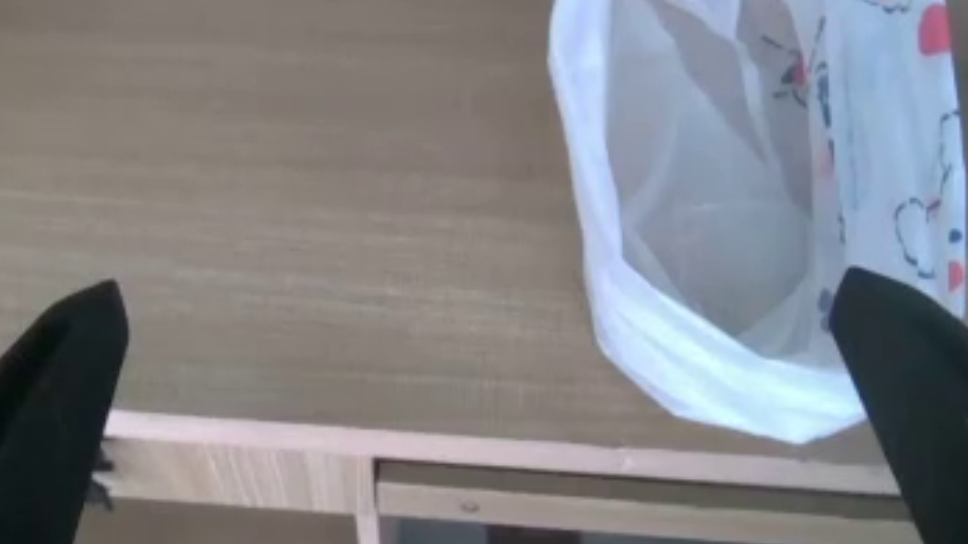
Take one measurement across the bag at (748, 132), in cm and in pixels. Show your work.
Real size ~ 16.5 cm
Edge pixels: (569, 154), (954, 107)
Size in pixels = sqrt((954 - 569)**2 + (154 - 107)**2) = 388 px
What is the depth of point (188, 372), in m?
0.446
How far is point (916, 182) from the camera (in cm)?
39.6
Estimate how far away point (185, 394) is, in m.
0.439
